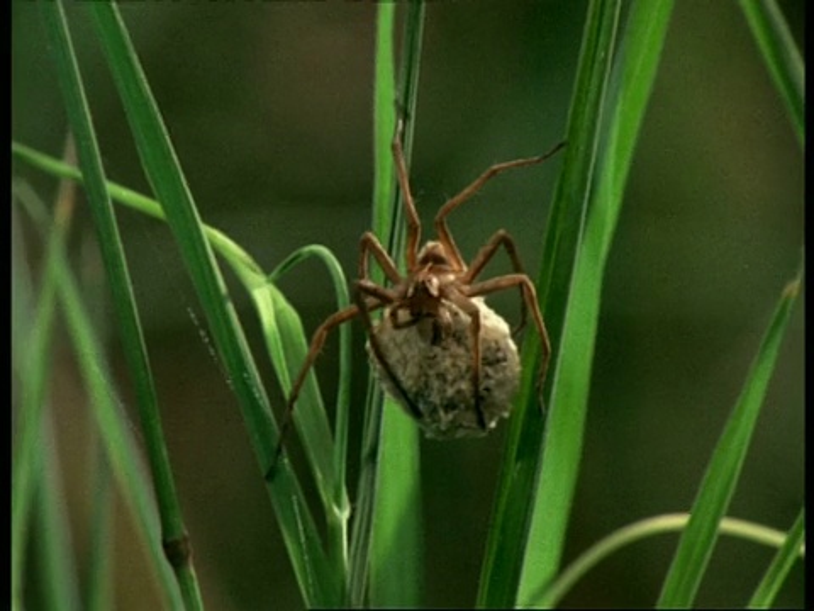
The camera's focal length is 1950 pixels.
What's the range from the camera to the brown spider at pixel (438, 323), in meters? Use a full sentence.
The distance from the camera to the brown spider at pixel (438, 323) is 0.186 m.
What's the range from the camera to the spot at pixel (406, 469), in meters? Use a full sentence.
The distance from the camera to the spot at pixel (406, 469) is 0.183 m.
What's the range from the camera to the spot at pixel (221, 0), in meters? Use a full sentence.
The distance from the camera to the spot at pixel (221, 0) is 0.215 m.
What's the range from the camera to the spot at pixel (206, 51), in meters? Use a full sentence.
The distance from the camera to the spot at pixel (206, 51) is 0.231 m.
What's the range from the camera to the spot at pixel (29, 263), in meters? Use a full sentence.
The distance from the camera to the spot at pixel (29, 263) is 0.217 m.
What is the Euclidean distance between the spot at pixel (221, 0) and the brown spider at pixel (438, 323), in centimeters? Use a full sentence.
In the real scene, the spot at pixel (221, 0) and the brown spider at pixel (438, 323) are separated by 5.2 cm, point to point.
